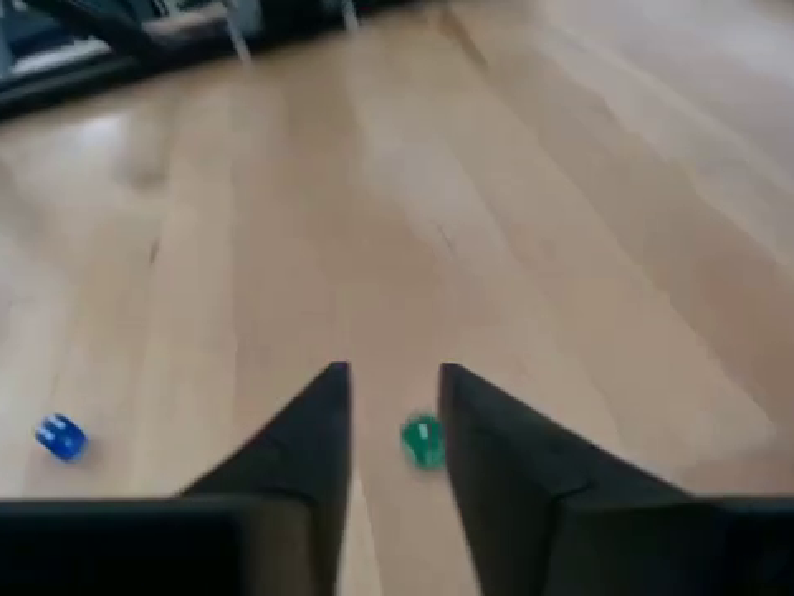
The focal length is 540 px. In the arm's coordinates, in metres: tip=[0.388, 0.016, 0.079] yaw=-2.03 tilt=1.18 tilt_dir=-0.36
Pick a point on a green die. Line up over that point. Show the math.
Green die: pixel (420, 432)
Going straight down, the gripper lands at: (447, 556)
Error right in the image ≈ -0.004 m
Error up in the image ≈ 0.043 m
Image right, in the arm's axes = (cos(yaw), sin(yaw)) = (cos(-2.03), sin(-2.03)) = (-0.443, -0.896)
Image up, in the arm's axes = (-sin(yaw), cos(yaw)) = (0.896, -0.443)
Move = error right · image right + error up · image up = -0.004 · (-0.443, -0.896) + 0.043 · (0.896, -0.443) = (0.040, -0.015) m
Goal = tip + move = (0.388, 0.016) + (0.040, -0.015) = (0.428, 0.001) m
Distance to move = √(0.040² + (-0.015)²) = 0.043 m
Lined up before moving (within 0.02 m)? 0.043 ≥ 0.02, so no
